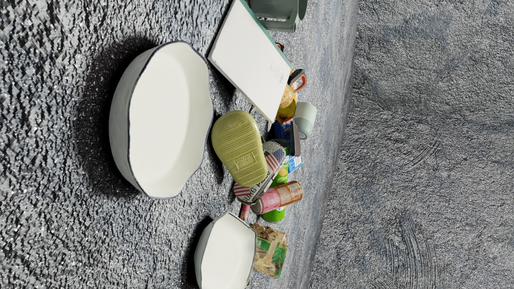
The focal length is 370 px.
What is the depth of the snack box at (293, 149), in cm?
110.8
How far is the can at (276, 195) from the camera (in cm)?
97.9
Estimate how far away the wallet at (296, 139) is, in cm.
104.6
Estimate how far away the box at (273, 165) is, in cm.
85.0
